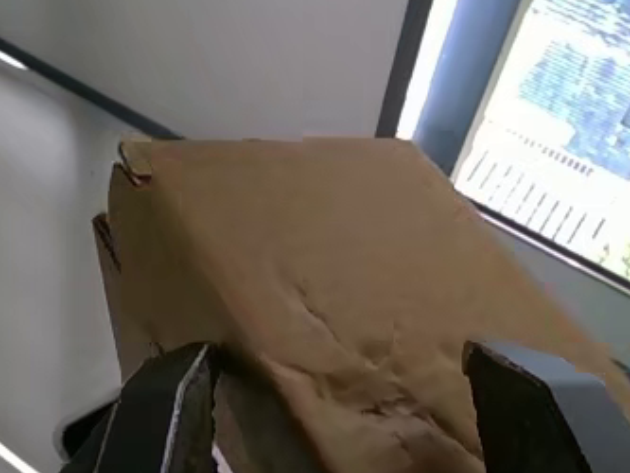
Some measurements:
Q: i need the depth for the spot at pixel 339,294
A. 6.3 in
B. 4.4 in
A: B
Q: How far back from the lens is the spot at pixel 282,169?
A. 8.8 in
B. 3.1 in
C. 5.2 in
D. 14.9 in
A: C
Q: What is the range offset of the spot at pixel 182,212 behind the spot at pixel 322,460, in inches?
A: 0.8 in
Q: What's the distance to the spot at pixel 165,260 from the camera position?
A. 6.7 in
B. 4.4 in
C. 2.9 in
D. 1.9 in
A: B
